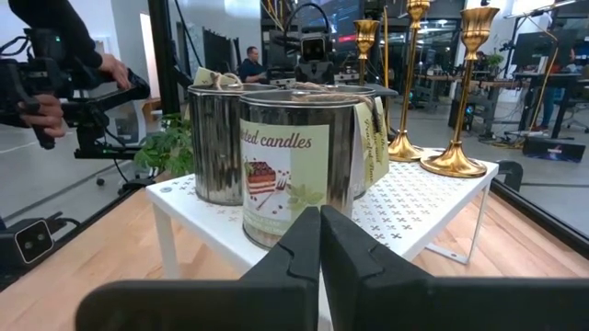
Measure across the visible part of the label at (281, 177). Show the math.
True size ≈ 5.1 cm
Edges: (242, 176), (327, 180)
Size in pixels = √((327 - 242)² + (180 - 176)²) = 85 px
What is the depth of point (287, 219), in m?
0.168
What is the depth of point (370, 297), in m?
0.056
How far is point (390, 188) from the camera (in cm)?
27.8
